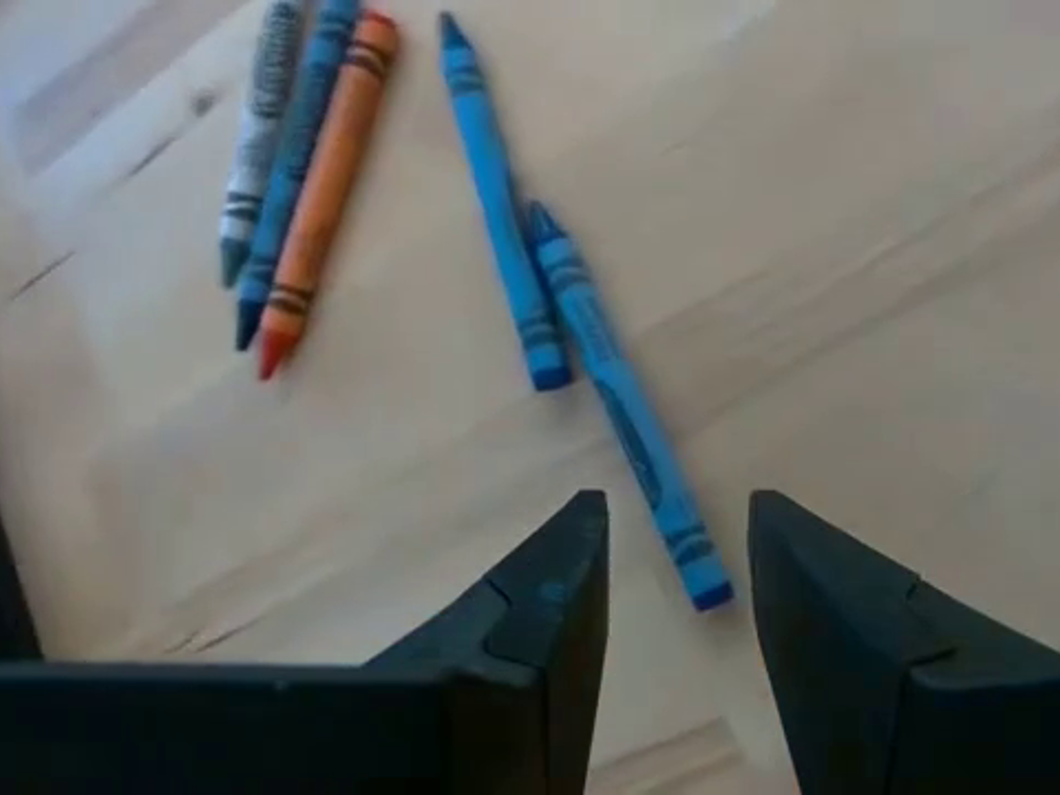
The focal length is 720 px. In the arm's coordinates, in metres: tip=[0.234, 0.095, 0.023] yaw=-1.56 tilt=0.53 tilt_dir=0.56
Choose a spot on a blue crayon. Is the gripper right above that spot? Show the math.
Blue crayon: at (648, 444)
Where the gripper would land: (722, 515)
Offset right in the picture ≈ -0.014 m
Offset up in the picture ≈ 0.014 m
Picture right, in the arm's axes = (cos(yaw), sin(yaw)) = (cos(-1.56), sin(-1.56)) = (0.011, -1.000)
Picture up, in the arm's axes = (-sin(yaw), cos(yaw)) = (1.000, 0.011)
Move = offset right * picture right + offset up * picture up = -0.014 * (0.011, -1.000) + 0.014 * (1.000, 0.011) = (0.014, 0.014) m
Goal = tip + move = (0.234, 0.095) + (0.014, 0.014) = (0.248, 0.109) m
Distance to move = sqrt(0.014^2 + 0.014^2) = 0.01980 m
Lined up (within 0.02 m)? 0.01980 < 0.02, so yes
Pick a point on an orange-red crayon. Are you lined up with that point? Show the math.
Orange-red crayon: at (374, 47)
Where the gripper would land: (722, 515)
Offset right in the picture ≈ -0.079 m
Offset up in the picture ≈ 0.109 m
Picture right, in the arm's axes = (cos(yaw), sin(yaw)) = (cos(-1.56), sin(-1.56)) = (0.011, -1.000)
Picture up, in the arm's axes = (-sin(yaw), cos(yaw)) = (1.000, 0.011)
Move = offset right * picture right + offset up * picture up = -0.079 * (0.011, -1.000) + 0.109 * (1.000, 0.011) = (0.108, 0.080) m
Goal = tip + move = (0.234, 0.095) + (0.108, 0.080) = (0.342, 0.175) m
Distance to move = sqrt(0.108^2 + 0.080^2) = 0.134 m
Lined up (within 0.02 m)? 0.134 >= 0.02, so no
